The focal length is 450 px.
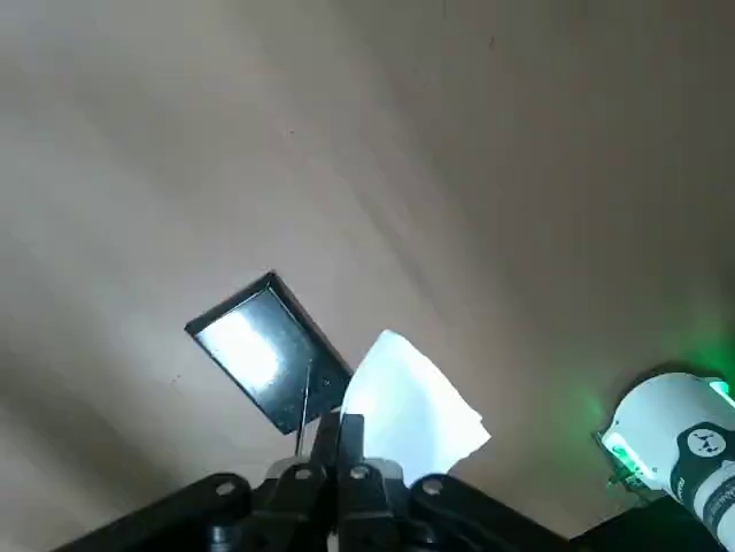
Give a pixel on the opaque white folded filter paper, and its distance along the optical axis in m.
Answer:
(410,407), 0.172 m

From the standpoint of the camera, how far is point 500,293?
56.6cm

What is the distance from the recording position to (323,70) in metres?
0.449

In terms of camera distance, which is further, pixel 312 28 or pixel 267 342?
pixel 267 342

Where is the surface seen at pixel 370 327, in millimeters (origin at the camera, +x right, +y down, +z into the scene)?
(2, 63, 571)

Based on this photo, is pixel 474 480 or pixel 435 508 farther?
pixel 474 480

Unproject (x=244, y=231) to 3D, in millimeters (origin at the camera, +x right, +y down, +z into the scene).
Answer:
(-143, -53, 509)

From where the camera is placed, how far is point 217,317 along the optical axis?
53.8cm

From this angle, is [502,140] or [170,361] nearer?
[502,140]

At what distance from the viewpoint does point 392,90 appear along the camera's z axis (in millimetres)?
461

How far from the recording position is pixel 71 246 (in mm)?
500

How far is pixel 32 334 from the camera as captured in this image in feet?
1.767

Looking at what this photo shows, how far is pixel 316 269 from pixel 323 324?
7.6 cm

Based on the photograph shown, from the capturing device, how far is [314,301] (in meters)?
0.550

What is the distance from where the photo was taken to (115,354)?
0.559 metres

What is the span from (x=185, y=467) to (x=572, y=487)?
60.4 centimetres

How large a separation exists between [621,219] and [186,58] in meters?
0.519

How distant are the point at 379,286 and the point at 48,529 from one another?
0.627m
